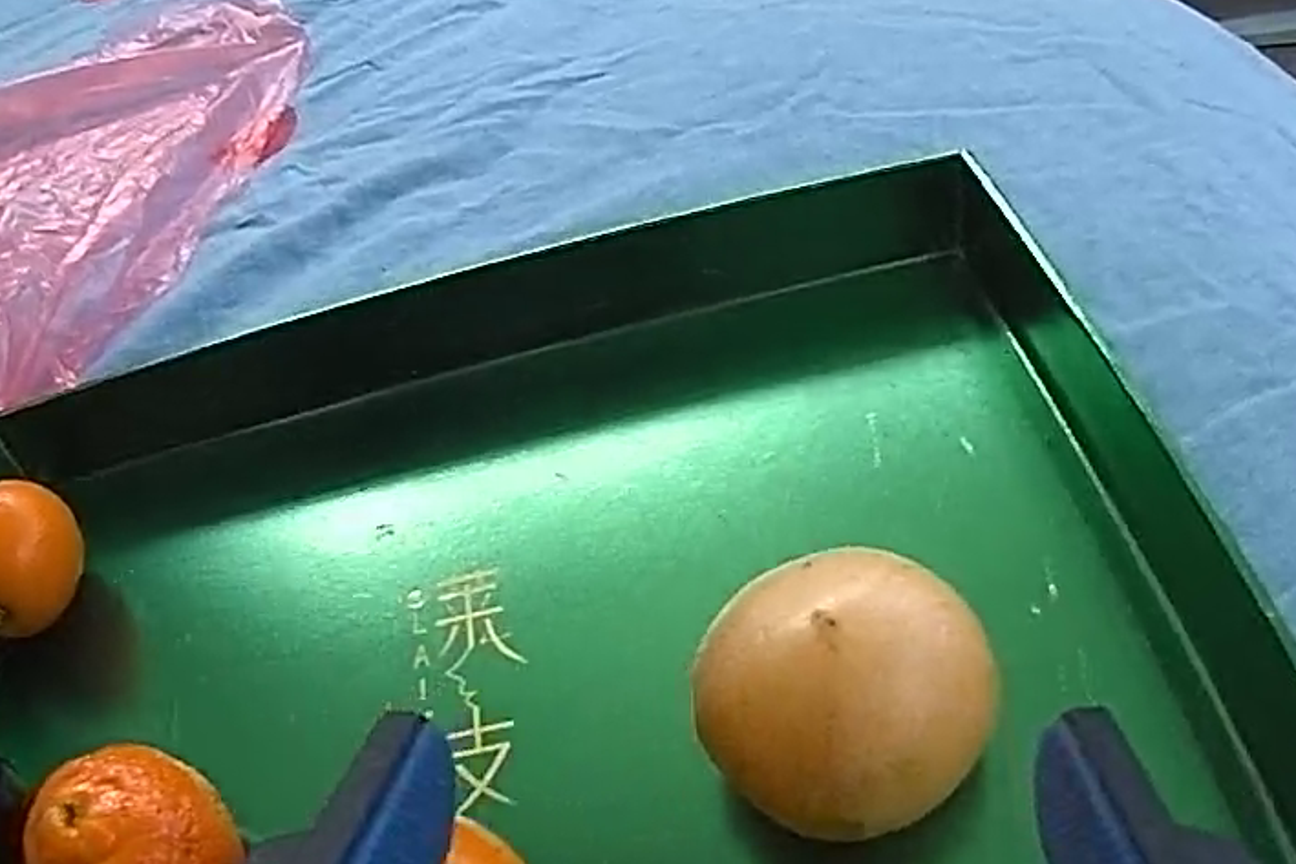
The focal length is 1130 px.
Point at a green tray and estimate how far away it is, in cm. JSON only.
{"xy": [487, 499], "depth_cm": 27.0}
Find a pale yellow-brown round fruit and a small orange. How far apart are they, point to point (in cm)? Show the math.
Pale yellow-brown round fruit: at (843, 680), depth ≈ 17.7 cm
Small orange: at (132, 837), depth ≈ 17.3 cm
Offset in the image plane ≈ 13.1 cm
Depth offset = 17.7 - 17.3 = 0.4 cm
Distance = √(offset in the image plane² + depth offset²) = √(13.1² + 0.4²) = 13.1 cm
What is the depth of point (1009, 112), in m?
0.367
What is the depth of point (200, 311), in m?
0.345
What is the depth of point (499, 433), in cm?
28.6
